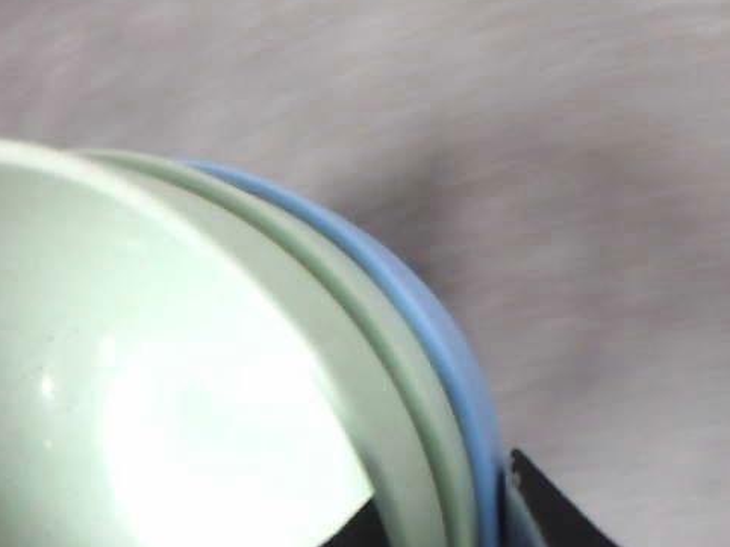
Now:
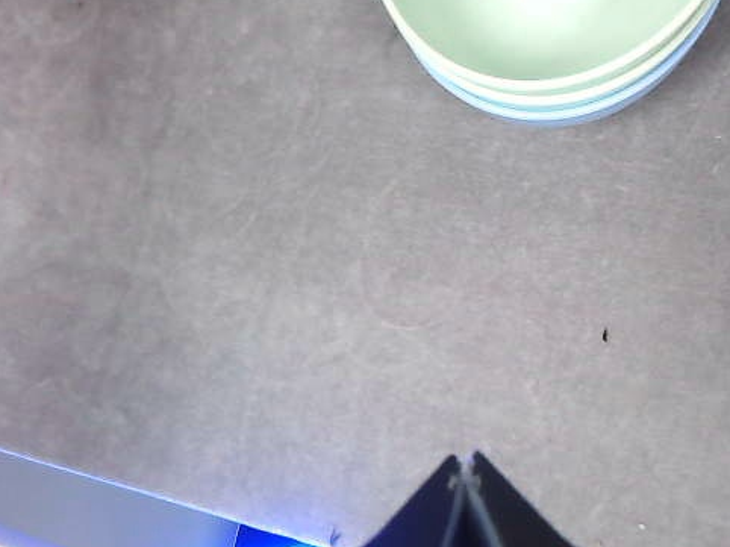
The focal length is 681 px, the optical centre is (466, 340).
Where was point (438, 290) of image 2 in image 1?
out of view
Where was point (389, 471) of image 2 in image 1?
out of view
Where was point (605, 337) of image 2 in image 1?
out of view
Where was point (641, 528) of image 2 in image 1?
out of view
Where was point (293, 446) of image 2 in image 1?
out of view
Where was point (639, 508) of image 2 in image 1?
out of view
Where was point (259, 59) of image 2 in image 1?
hidden
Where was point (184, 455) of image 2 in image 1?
out of view
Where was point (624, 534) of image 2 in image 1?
out of view
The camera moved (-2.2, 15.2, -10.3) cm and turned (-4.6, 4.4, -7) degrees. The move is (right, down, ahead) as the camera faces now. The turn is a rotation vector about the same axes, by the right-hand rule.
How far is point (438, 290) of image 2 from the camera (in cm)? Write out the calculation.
In image 1: out of view, so can't triangulate
Depth by eye: about 33.2 cm
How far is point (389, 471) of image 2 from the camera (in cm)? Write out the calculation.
In image 1: out of view, so can't triangulate
Depth by eye: about 33.3 cm
